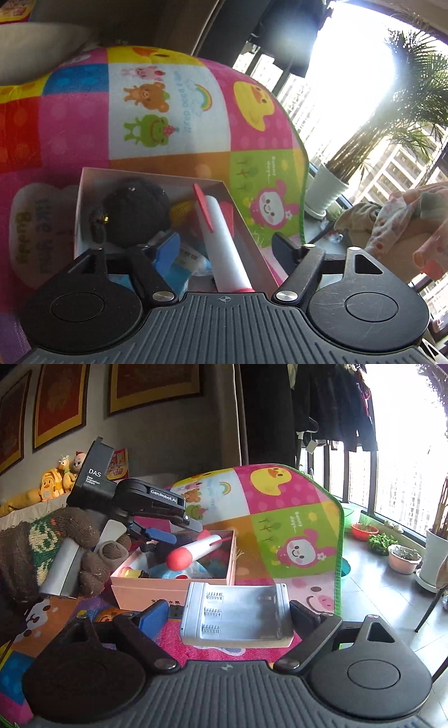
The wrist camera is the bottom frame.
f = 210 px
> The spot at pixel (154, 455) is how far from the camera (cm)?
119.4 cm
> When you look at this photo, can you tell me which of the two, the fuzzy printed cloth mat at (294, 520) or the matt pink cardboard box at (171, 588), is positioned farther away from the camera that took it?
The fuzzy printed cloth mat
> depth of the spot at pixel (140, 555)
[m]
0.398 m
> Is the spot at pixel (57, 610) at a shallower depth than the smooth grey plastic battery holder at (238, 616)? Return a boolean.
False
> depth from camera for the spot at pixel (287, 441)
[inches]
36.1 in
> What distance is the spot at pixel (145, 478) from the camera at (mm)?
1079 mm
